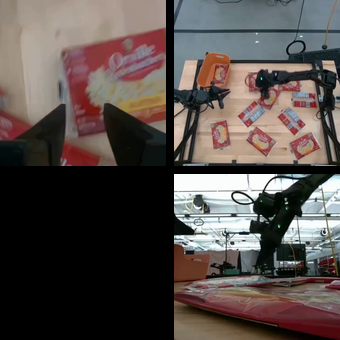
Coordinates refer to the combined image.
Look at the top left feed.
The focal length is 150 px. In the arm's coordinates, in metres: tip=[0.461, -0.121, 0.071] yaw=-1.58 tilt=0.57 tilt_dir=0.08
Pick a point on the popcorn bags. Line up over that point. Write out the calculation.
Popcorn bags: pixel (138, 78)
Spot straight below the gripper: (82, 111)
Offset right in the picture ≈ 0.061 m
Offset up in the picture ≈ 0.035 m
Picture right, in the arm's axes = (cos(yaw), sin(yaw)) = (cos(-1.58), sin(-1.58)) = (-0.009, -1.000)
Picture up, in the arm's axes = (-sin(yaw), cos(yaw)) = (1.000, -0.009)
Move = offset right × picture right + offset up × picture up = 0.061 × (-0.009, -1.000) + 0.035 × (1.000, -0.009) = (0.034, -0.061) m
Target = tip + move = (0.461, -0.121) + (0.034, -0.061) = (0.495, -0.182) m
Distance to move = √(0.034² + (-0.061)²) = 0.070 m
Lined up before moving (within 0.02 m)? 0.070 ≥ 0.02, so no
